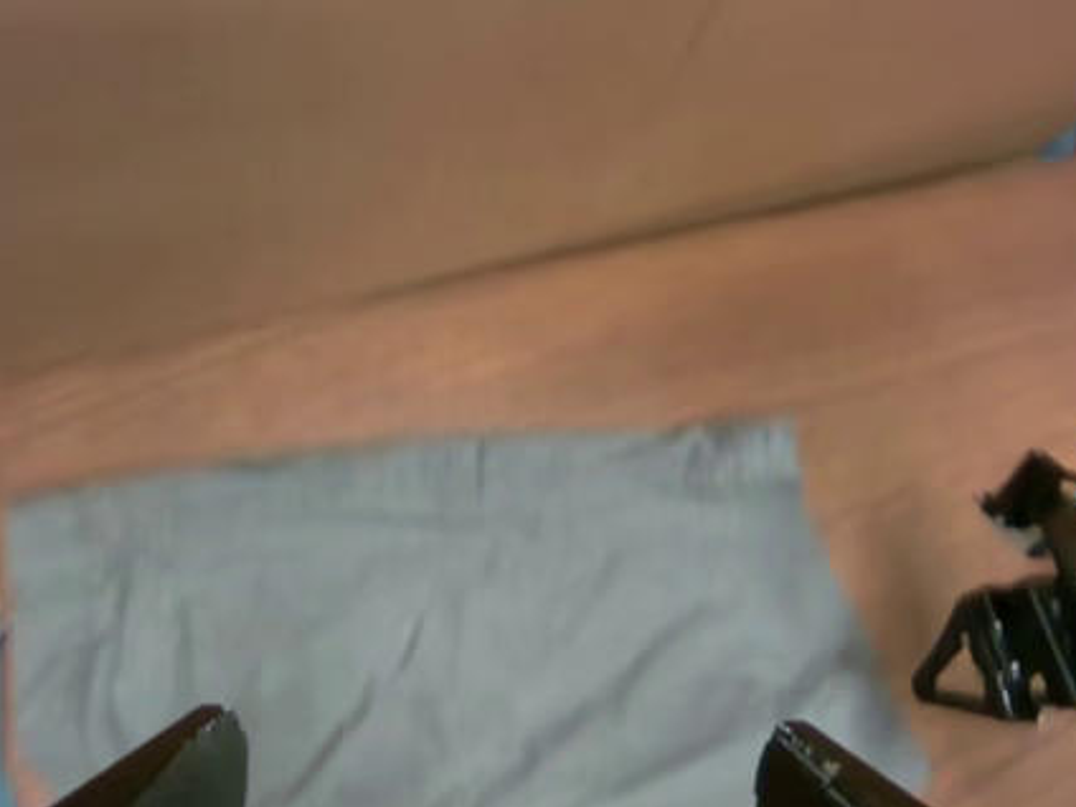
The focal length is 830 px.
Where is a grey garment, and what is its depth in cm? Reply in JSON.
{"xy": [508, 625], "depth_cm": 52.4}
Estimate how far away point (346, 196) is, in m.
0.47
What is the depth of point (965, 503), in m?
0.63
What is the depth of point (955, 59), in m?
0.59
